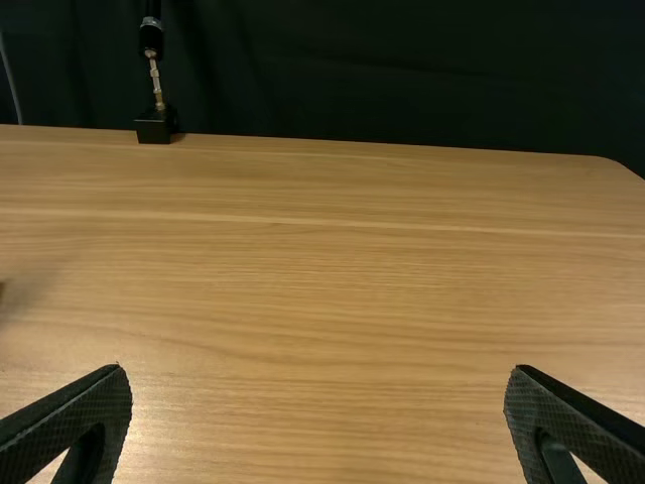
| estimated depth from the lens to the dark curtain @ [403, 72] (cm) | 64 |
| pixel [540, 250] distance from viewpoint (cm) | 40 |
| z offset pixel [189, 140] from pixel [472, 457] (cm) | 35 |
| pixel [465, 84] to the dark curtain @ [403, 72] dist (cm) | 10 |
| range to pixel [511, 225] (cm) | 43 |
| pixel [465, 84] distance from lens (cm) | 64 |
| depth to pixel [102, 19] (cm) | 62 |
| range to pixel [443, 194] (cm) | 48 |
